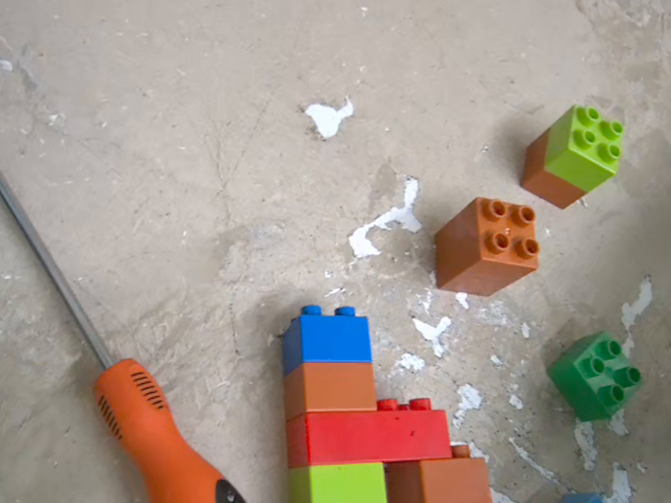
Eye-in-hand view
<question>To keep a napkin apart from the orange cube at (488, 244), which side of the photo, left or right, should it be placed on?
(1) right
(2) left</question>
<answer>(2)</answer>
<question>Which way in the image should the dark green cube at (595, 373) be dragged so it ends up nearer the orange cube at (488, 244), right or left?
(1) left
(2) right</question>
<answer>(1)</answer>
